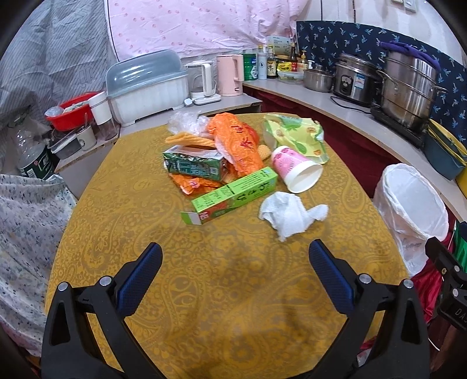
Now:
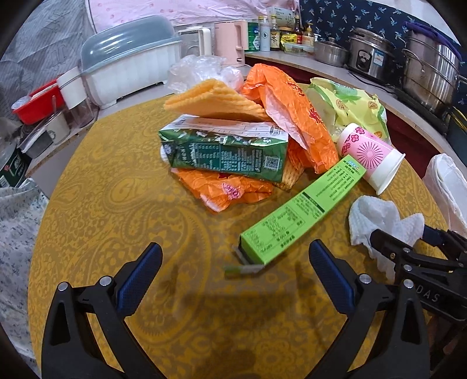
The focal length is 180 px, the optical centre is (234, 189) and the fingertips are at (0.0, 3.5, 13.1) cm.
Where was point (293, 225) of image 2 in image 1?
[215, 198]
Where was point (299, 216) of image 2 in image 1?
[219, 195]
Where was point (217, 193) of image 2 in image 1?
[187, 185]
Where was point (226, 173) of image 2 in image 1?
[194, 175]
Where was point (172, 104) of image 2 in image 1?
[168, 141]
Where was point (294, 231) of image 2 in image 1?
[215, 200]
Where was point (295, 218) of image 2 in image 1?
[217, 196]
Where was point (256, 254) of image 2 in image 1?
[195, 208]
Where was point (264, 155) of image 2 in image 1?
[209, 167]
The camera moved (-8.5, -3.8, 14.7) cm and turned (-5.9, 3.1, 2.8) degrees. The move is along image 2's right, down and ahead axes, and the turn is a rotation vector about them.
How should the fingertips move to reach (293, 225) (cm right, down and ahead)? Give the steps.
In image 1: (215, 198)
Lens distortion: small
With the camera's turn undone = (215, 198) rotated by (5.9, -3.1, -2.8) degrees = (205, 181)
Disparity in x = 205 - 293 = -88 px
Pixels from centre = 205 - 234 = -29 px
Depth = (focal length * move right - pixels from centre * move ahead) / disparity = (180 * (-8.5) - (-29) * 14.7) / (-88) = (-1530 - (-426.3)) / (-88) = -1103.7 / (-88) = 12.5 cm
Right of the camera ≈ 4.3 cm
Down from the camera ≈ 2.7 cm
From the fingertips = (right, down, depth) - fingertips = (4.3, 2.7, 12.5) - (0.0, 3.5, 13.1) = (4.3, -0.8, -0.6) cm
Between the fingers? maybe
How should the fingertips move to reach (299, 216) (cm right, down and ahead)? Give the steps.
In image 1: (219, 195)
Lens distortion: small
With the camera's turn undone = (219, 195) rotated by (5.9, -3.1, -2.8) degrees = (209, 177)
Disparity in x = 209 - 299 = -90 px
Pixels from centre = 209 - 234 = -25 px
Depth = (focal length * move right - pixels from centre * move ahead) / disparity = (180 * (-8.5) - (-25) * 14.7) / (-90) = (-1530 - (-367.5)) / (-90) = -1162.5 / (-90) = 12.9 cm
Right of the camera ≈ 4.9 cm
Down from the camera ≈ 2.1 cm
From the fingertips = (right, down, depth) - fingertips = (4.9, 2.1, 12.9) - (0.0, 3.5, 13.1) = (4.9, -1.4, -0.2) cm
Between the fingers? maybe
